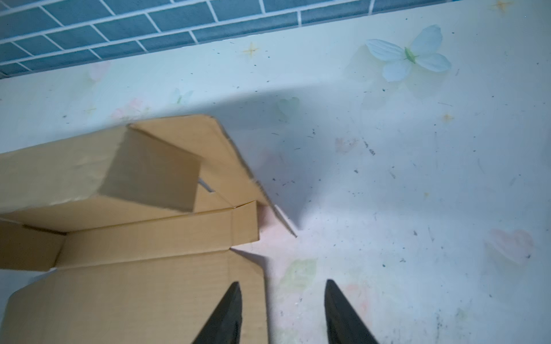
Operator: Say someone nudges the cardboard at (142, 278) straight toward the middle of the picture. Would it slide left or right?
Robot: right
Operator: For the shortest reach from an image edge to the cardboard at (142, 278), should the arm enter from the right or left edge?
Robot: left
